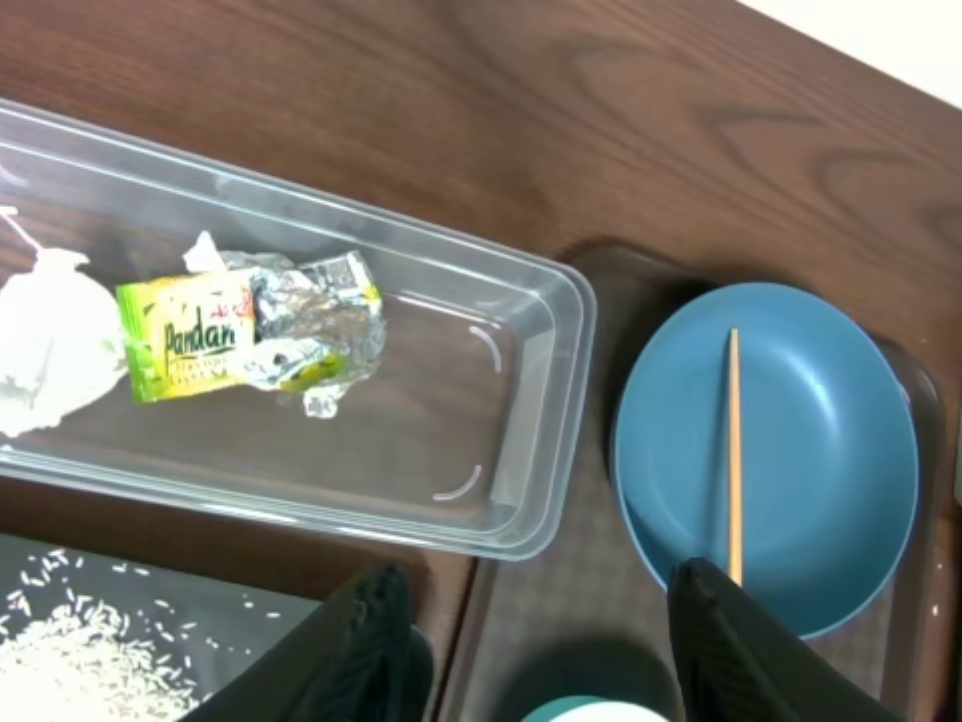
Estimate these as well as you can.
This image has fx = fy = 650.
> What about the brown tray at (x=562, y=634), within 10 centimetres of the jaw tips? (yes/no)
no
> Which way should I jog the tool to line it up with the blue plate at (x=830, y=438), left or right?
Confirmed: right.
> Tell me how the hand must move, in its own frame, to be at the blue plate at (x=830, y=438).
It's 19.4 centimetres to the right, 15.9 centimetres down and 28.8 centimetres forward.
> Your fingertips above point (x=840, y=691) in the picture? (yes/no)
Yes.
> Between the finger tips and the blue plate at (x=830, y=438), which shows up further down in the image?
The finger tips are further down in the image.
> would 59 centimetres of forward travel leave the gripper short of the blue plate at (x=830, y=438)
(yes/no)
no
